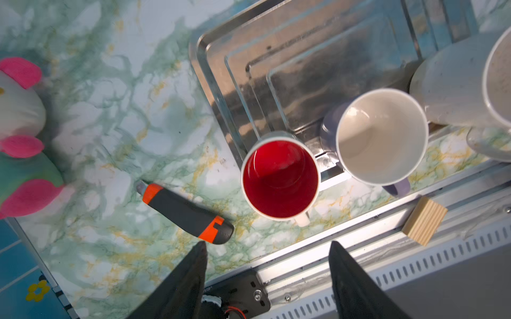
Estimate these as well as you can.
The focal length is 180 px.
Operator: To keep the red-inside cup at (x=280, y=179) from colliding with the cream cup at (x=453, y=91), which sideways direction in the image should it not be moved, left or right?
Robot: right
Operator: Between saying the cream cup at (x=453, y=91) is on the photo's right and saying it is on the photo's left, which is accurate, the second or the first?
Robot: the first
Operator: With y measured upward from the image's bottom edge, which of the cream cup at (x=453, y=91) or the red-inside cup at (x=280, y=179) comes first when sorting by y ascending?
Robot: the red-inside cup
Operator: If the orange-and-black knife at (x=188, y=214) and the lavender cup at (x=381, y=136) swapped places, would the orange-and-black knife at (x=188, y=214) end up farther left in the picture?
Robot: no
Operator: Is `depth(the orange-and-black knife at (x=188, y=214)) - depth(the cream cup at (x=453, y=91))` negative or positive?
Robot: positive
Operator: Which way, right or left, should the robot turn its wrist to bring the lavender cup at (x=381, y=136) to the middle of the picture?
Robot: right
